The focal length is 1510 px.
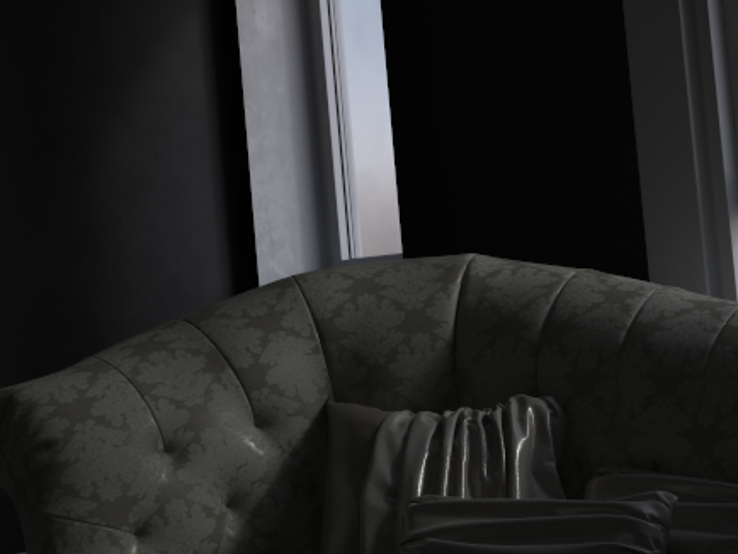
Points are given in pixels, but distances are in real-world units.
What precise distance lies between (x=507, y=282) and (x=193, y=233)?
7.14ft

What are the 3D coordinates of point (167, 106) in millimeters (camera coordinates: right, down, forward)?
(-704, -598, 5251)

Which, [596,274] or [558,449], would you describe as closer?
[558,449]

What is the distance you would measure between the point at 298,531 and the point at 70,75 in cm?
236

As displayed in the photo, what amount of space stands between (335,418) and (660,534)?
0.86m

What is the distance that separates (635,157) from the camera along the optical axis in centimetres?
387

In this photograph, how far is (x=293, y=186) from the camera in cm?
544

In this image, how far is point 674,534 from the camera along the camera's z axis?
104 inches

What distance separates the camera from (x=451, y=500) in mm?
2794

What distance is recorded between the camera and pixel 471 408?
3267 mm

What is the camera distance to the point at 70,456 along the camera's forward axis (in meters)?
2.98

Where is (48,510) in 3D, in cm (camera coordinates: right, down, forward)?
(-62, 45, 295)

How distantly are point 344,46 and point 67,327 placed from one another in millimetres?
1409

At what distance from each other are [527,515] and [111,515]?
831 mm

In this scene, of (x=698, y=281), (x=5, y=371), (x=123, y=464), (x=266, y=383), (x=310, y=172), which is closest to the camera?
(x=123, y=464)

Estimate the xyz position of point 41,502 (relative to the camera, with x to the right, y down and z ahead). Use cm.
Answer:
(-63, 44, 296)

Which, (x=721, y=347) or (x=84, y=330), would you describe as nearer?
(x=721, y=347)

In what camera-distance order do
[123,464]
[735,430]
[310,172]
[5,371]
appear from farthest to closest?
[310,172] > [5,371] > [123,464] > [735,430]

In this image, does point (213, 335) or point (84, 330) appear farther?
point (84, 330)

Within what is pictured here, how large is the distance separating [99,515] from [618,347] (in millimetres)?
1081

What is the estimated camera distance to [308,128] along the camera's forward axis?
18.0 ft

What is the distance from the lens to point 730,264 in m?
3.52

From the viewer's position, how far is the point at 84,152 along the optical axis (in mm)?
5049
